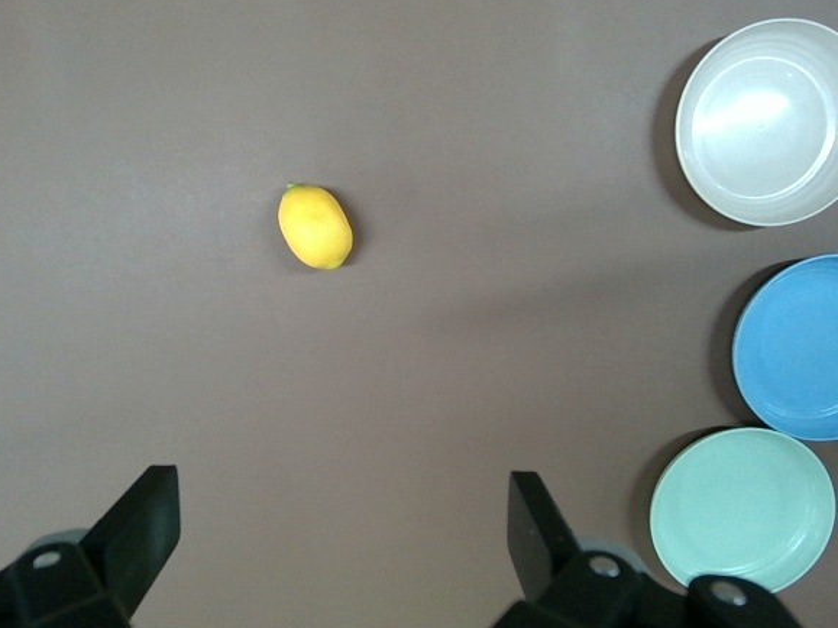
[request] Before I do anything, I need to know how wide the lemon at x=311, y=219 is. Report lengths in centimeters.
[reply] 6.0 cm.
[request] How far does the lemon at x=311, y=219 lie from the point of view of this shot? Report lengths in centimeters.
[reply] 52.4 cm.
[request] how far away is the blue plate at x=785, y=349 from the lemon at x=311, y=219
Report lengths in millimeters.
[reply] 511 mm.
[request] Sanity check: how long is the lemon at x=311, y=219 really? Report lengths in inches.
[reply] 3.5 in.
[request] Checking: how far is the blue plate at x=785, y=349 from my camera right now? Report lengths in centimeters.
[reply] 58.6 cm.
